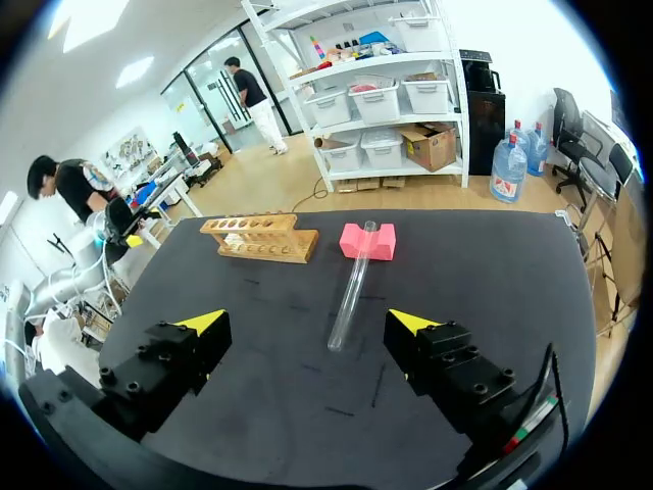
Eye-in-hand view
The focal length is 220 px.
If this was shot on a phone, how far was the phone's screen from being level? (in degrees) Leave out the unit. 45
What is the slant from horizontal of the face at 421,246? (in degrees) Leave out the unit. 0
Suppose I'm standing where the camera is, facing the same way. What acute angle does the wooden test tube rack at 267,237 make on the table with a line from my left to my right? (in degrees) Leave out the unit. 18
